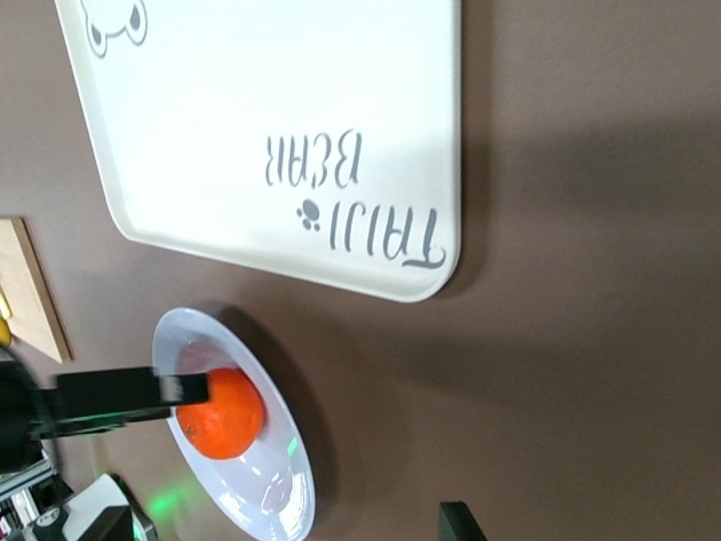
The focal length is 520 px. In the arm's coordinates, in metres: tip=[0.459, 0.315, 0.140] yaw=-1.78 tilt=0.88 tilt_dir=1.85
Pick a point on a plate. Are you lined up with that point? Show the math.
Plate: at (263, 488)
Where the gripper would land if lowered straight down: (510, 349)
Gap right in the image ~ -0.187 m
Gap up in the image ~ -0.213 m
Image right, in the arm's axes = (cos(yaw), sin(yaw)) = (cos(-1.78), sin(-1.78)) = (-0.208, -0.978)
Image up, in the arm's axes = (-sin(yaw), cos(yaw)) = (0.978, -0.208)
Move = gap right * image right + gap up * image up = -0.187 * (-0.208, -0.978) + (-0.213) * (0.978, -0.208) = (-0.169, 0.227) m
New position = tip + move = (0.459, 0.315) + (-0.169, 0.227) = (0.290, 0.542) m
Distance to move = sqrt((-0.169)**2 + 0.227**2) = 0.283 m
Lined up (within 0.02 m)? 0.283 >= 0.02, so no
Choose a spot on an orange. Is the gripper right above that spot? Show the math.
Orange: at (222, 426)
Where the gripper would land if lowered straight down: (510, 349)
Gap right in the image ~ -0.194 m
Gap up in the image ~ -0.131 m
Image right, in the arm's axes = (cos(yaw), sin(yaw)) = (cos(-1.78), sin(-1.78)) = (-0.208, -0.978)
Image up, in the arm's axes = (-sin(yaw), cos(yaw)) = (0.978, -0.208)
Move = gap right * image right + gap up * image up = -0.194 * (-0.208, -0.978) + (-0.131) * (0.978, -0.208) = (-0.088, 0.217) m
New position = tip + move = (0.459, 0.315) + (-0.088, 0.217) = (0.371, 0.532) m
Distance to move = sqrt((-0.088)**2 + 0.217**2) = 0.234 m
Lined up (within 0.02 m)? 0.234 >= 0.02, so no
